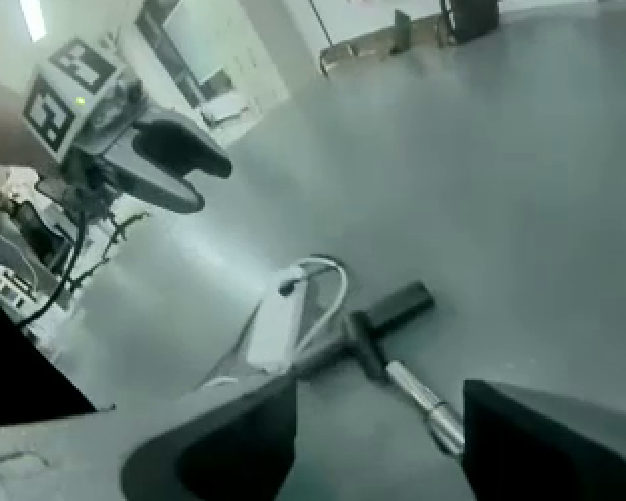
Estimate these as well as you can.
d(the point at 284,59, the nozzle seen at 387,310) ... 273.6 cm
the point at 204,248 ↔ the point at 290,143 distance ... 64.9 cm
depth at the nozzle seen at 387,310 ... 51.0 cm
